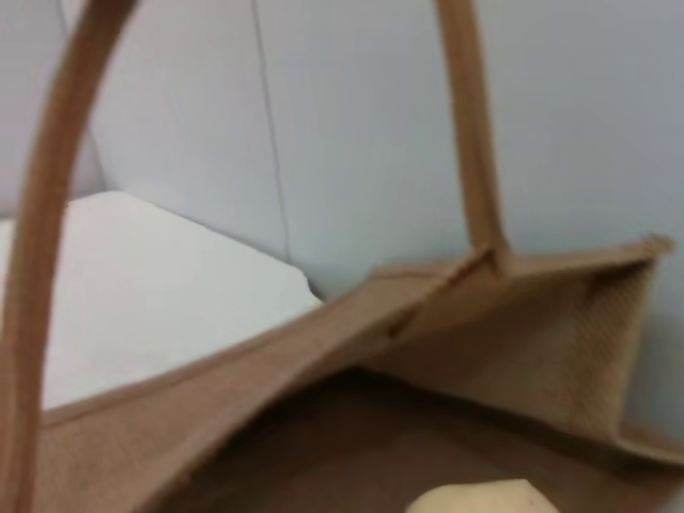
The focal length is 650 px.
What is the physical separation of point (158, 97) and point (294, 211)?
0.734ft

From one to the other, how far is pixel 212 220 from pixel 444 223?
321mm

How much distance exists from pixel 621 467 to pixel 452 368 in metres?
0.102

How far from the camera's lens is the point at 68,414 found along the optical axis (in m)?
0.391

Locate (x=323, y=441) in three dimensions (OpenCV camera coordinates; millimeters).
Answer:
(-15, 103, 364)

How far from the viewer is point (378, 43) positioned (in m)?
0.405

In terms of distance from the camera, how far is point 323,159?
48.8cm

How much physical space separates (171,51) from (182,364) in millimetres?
314

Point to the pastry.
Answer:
(486,498)

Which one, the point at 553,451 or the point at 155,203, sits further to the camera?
the point at 155,203

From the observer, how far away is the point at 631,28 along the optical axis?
0.947ft

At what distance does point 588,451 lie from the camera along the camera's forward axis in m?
0.338

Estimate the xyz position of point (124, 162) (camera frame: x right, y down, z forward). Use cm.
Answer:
(-27.2, -11.5, 78.8)

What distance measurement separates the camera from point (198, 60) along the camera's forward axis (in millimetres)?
574

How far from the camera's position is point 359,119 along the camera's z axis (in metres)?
0.441

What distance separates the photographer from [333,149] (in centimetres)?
47.3

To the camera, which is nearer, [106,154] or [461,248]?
[461,248]
